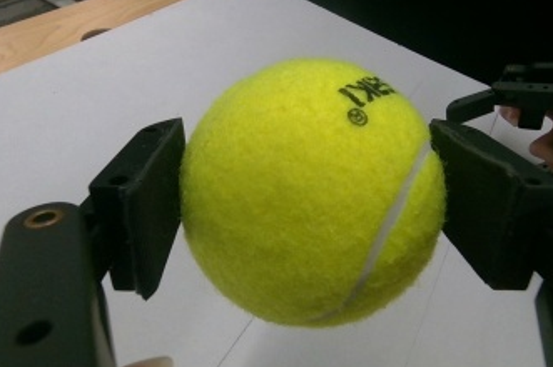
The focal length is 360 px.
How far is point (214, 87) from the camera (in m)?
0.358
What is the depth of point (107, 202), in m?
0.075
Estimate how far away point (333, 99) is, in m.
0.083
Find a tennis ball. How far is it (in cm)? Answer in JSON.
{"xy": [313, 179], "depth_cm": 7.7}
